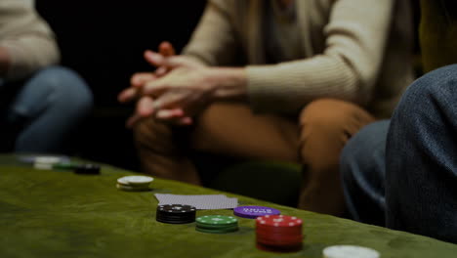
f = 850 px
Question: Please estimate the real-world length of the black poker chip at (176, 214), taking its longest visible dimension. Report lengths in inches.
Answer: 1.6 inches

Question: how long is the green poker chip at (217, 224) actually, not in the image
Report lengths in inches.
Answer: 1.6 inches

Question: Would you mind estimating how wide the red poker chip at (279, 233) is? Report lengths in inches.
Answer: 1.6 inches

Question: Compute the real length of the purple poker chip at (254, 211). Report lengths in inches.
Answer: 1.9 inches

